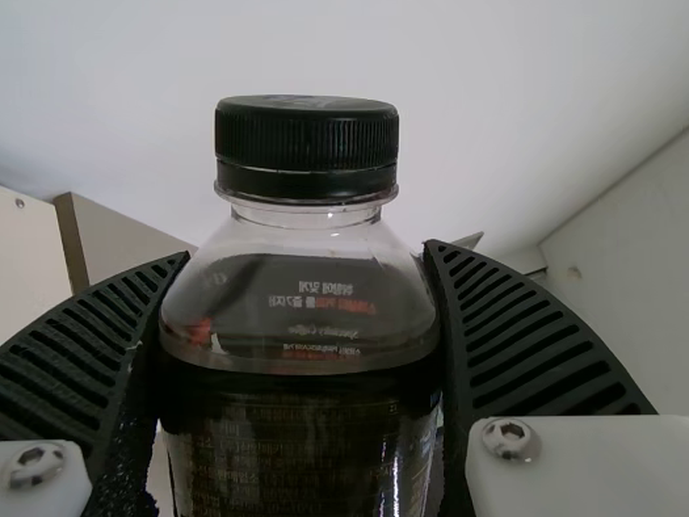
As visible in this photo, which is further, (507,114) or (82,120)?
(507,114)

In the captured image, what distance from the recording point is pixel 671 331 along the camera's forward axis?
195.5cm

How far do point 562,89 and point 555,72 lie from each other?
0.091m

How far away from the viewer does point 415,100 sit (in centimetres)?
88.6

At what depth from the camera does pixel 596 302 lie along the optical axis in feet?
7.645

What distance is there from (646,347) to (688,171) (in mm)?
778

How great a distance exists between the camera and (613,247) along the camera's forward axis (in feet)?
7.011

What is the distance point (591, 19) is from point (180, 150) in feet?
2.326

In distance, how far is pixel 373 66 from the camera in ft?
2.482

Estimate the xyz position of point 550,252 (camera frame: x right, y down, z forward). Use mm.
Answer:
(1035, -30, 2561)

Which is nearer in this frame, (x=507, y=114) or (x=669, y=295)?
(x=507, y=114)

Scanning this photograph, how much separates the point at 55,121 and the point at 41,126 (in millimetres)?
19

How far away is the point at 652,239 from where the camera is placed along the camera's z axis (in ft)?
6.323

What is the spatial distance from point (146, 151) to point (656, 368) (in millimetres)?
2142

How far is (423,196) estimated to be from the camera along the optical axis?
134.7 centimetres

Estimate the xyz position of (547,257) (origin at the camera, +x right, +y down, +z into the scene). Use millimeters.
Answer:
(1033, -4, 2590)

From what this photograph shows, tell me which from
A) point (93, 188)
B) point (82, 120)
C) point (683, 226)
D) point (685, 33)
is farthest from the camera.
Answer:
point (683, 226)

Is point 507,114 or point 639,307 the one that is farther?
point 639,307

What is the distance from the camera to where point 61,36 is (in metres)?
0.532

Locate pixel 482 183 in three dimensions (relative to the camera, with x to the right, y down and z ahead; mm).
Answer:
(379, -208, 1400)

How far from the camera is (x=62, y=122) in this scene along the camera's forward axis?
2.157 feet

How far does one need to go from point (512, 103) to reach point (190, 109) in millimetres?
644

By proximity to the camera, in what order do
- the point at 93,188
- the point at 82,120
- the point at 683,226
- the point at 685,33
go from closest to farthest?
the point at 82,120 → the point at 93,188 → the point at 685,33 → the point at 683,226
